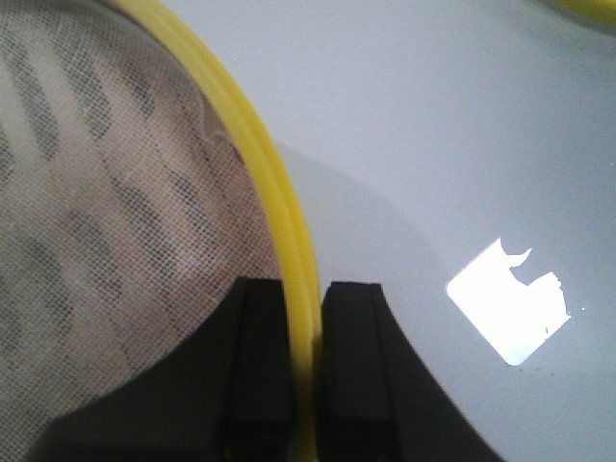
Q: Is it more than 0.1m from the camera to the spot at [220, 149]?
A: yes
